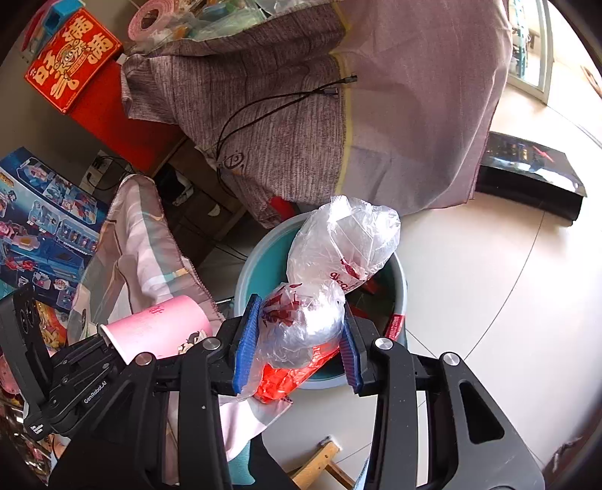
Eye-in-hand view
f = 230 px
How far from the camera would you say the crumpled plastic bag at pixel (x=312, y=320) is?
9.2 centimeters

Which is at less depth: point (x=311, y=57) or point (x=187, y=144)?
point (x=311, y=57)

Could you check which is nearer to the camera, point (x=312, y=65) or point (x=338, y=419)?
point (x=312, y=65)

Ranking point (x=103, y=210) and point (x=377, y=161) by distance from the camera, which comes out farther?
point (x=103, y=210)

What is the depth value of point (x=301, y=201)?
36.3 centimeters

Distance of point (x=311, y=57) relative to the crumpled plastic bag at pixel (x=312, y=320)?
49.4 centimeters

